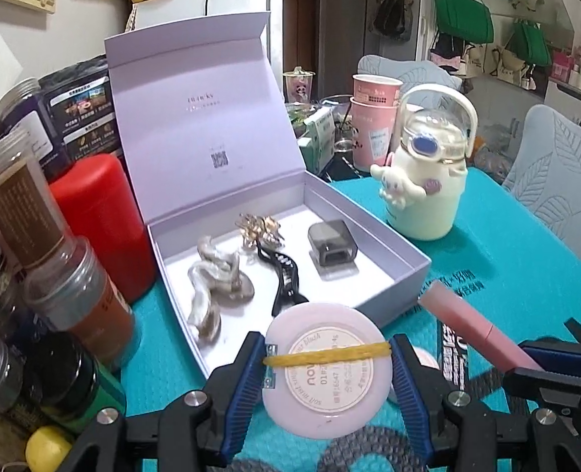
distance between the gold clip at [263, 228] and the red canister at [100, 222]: 18.3 cm.
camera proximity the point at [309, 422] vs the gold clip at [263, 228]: The point at [309, 422].
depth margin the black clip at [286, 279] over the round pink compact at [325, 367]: 20.8 cm.
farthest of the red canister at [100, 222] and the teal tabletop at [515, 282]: The teal tabletop.
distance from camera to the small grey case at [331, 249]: 31.7 cm.
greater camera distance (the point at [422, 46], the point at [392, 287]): The point at [422, 46].
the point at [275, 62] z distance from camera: 96.5 cm.
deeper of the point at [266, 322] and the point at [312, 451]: The point at [266, 322].
